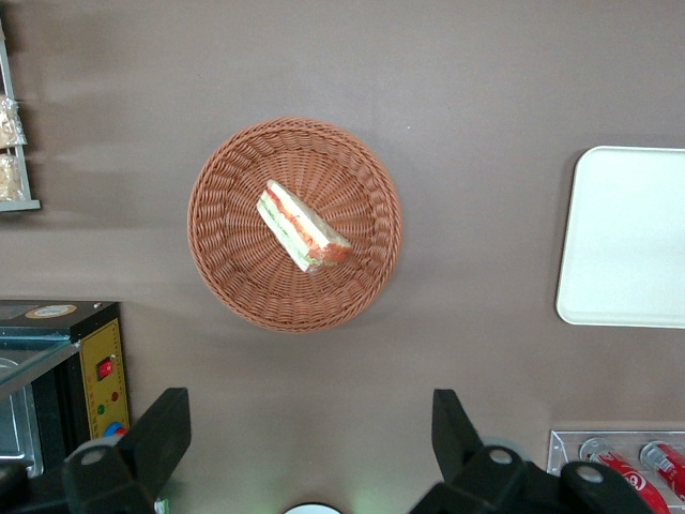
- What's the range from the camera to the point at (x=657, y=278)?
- About 626 mm
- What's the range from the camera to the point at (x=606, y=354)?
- About 656 mm
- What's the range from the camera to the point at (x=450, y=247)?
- About 625 mm
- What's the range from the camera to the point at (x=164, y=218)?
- About 622 mm
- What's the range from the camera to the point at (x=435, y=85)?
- About 579 mm
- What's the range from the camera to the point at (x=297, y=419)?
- About 687 mm
